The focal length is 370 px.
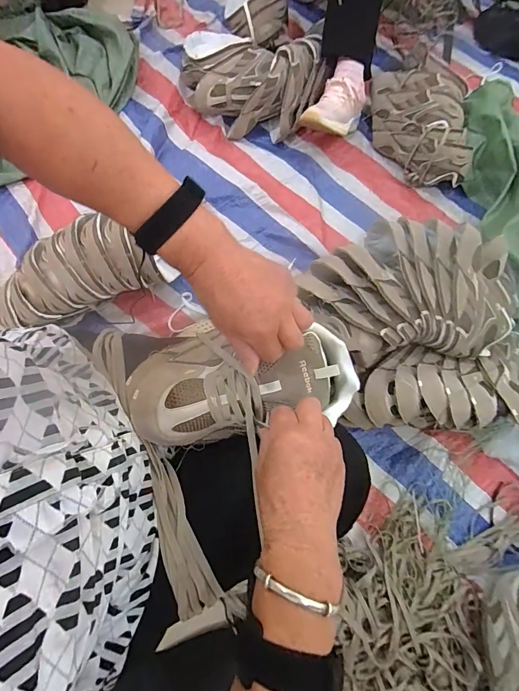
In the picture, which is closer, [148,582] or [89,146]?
[89,146]

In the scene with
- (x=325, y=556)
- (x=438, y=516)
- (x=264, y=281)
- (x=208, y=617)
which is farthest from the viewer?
(x=438, y=516)

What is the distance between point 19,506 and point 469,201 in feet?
3.75

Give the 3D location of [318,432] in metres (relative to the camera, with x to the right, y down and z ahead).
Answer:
(0.046, 0.069, 0.323)

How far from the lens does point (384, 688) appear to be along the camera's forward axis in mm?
700

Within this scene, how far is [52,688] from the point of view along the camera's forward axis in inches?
8.29

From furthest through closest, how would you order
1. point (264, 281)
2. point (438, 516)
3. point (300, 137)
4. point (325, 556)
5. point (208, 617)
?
point (300, 137), point (438, 516), point (208, 617), point (264, 281), point (325, 556)

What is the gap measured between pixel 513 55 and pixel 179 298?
1286 millimetres

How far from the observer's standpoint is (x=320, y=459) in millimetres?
310

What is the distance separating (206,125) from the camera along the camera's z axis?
978 mm

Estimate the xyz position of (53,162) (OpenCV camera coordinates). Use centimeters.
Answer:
(-14.4, -12.8, 23.4)

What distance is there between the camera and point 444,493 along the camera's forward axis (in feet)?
2.62

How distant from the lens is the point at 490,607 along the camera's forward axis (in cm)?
71.9

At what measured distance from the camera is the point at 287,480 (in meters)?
0.30

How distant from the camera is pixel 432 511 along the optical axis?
798 mm

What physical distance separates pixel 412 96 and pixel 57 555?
1.14 m

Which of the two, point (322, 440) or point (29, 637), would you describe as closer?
point (29, 637)

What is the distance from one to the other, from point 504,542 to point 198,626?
58.8cm

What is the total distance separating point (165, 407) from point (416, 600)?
0.63m

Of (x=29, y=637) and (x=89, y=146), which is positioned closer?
(x=29, y=637)

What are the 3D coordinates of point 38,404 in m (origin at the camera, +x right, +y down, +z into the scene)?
(-0.153, 0.039, 0.247)

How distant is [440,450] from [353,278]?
0.43m

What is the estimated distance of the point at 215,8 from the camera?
1.06m
